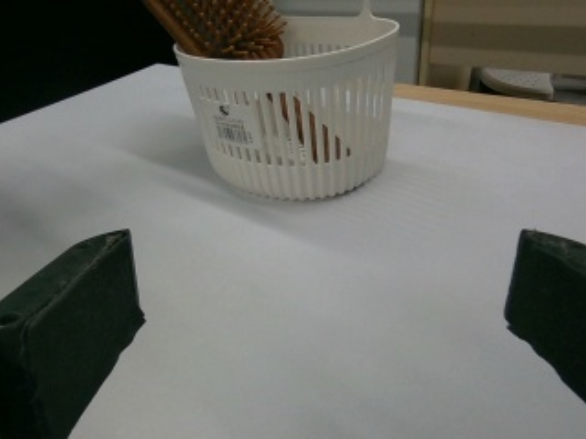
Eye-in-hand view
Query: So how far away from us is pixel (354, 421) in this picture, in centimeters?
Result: Pixel (354, 421) sits about 16 cm away.
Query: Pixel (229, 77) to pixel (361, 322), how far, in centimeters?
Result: It comes to 16 cm.
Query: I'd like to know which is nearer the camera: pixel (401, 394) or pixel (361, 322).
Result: Should be pixel (401, 394).
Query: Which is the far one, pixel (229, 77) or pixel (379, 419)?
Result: Pixel (229, 77) lies farther out.
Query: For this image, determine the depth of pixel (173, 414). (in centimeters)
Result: The camera is 17 cm from pixel (173, 414).
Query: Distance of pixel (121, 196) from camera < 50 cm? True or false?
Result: true
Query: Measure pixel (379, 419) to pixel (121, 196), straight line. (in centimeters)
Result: ~26 cm
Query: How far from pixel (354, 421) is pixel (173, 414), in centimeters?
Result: It's about 8 cm.
